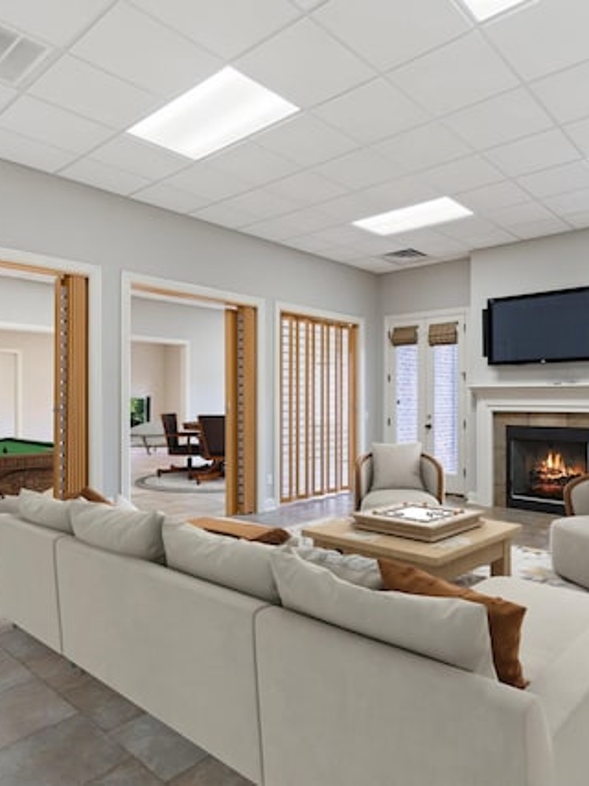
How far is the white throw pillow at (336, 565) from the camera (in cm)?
168.5
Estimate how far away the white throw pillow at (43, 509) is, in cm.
269.9
